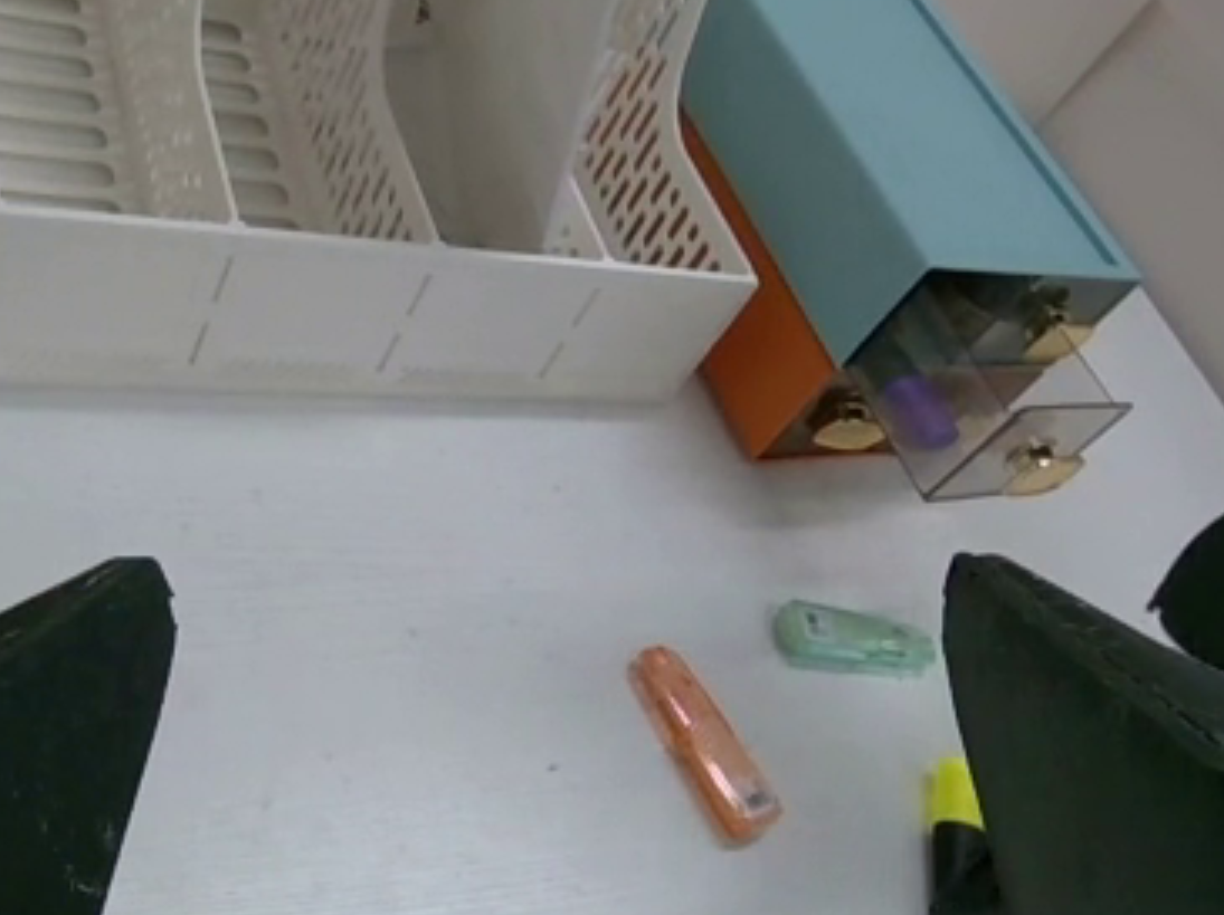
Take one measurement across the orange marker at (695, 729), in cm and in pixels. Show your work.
Physical size ~ 8.4 cm
Edges: (648, 652), (760, 834)
Size in pixels = sqrt((760 - 648)**2 + (834 - 652)**2) = 214 px
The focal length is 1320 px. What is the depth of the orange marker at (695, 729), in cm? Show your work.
Depth = focal length * physical size / size in pixels = 1320 * 8.4 / 214 = 51.8 cm
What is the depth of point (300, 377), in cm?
53.9
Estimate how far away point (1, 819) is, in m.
0.110
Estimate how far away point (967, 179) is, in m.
0.627
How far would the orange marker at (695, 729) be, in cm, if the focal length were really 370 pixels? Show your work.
Depth = focal length * physical size / size in pixels = 370 * 8.4 / 214 = 14.5 cm
